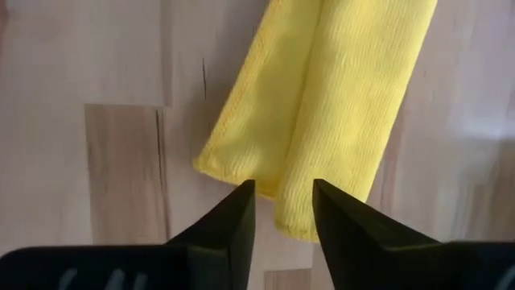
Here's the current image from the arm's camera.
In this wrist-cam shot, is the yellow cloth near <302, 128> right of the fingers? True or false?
True
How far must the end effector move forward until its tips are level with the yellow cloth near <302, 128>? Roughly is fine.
Something like 3 cm.
